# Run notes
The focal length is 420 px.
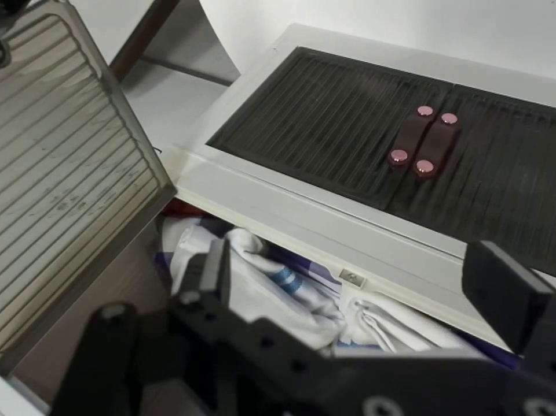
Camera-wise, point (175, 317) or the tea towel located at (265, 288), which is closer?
Should be point (175, 317).
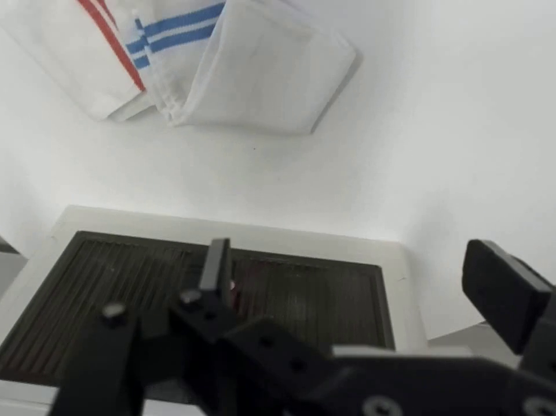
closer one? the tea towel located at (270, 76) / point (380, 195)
The tea towel located at (270, 76) is in front.
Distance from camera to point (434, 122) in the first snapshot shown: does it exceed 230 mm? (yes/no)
Yes.
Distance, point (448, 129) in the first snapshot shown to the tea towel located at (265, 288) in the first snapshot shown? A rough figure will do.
The distance is about 228 mm.
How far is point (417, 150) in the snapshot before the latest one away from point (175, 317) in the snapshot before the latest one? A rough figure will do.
340 mm or so.
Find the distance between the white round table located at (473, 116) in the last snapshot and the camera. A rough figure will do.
Roughly 435 mm.
